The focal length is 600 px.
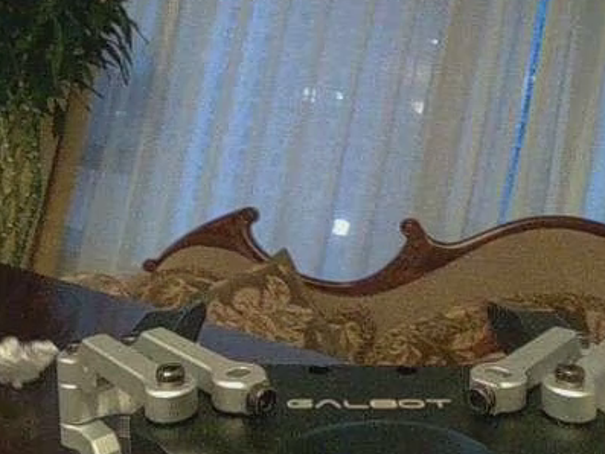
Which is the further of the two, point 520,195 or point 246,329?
point 520,195

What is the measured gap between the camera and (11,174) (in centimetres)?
220.8

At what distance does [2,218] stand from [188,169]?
0.867 meters

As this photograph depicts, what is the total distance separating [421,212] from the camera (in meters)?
2.563

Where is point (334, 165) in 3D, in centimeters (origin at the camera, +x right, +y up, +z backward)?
(14.5, 28.1, -266.4)

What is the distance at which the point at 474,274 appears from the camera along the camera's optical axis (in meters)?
1.845

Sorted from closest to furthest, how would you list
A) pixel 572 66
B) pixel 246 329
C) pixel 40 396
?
pixel 40 396 < pixel 246 329 < pixel 572 66

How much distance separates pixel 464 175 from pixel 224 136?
111.3 cm

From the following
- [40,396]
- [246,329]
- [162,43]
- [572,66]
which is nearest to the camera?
[40,396]

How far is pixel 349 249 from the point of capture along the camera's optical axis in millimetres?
2652

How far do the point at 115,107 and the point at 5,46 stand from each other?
3.004ft

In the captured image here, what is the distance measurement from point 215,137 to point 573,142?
158.7 cm

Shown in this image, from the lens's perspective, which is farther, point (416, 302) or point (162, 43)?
point (162, 43)

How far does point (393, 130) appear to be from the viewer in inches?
101.95

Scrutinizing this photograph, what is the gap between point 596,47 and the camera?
2.374 m

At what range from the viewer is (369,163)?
2.623 metres

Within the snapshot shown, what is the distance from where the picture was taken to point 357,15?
261.5cm

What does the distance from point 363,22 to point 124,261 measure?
1600 millimetres

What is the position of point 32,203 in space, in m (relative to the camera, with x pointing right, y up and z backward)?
(-1.021, 0.093, -2.280)

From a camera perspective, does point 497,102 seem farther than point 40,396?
Yes

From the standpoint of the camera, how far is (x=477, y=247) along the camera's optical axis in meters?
1.884

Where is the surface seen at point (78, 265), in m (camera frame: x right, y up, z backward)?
(-1.090, -0.185, -2.959)

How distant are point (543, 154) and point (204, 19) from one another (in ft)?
5.496
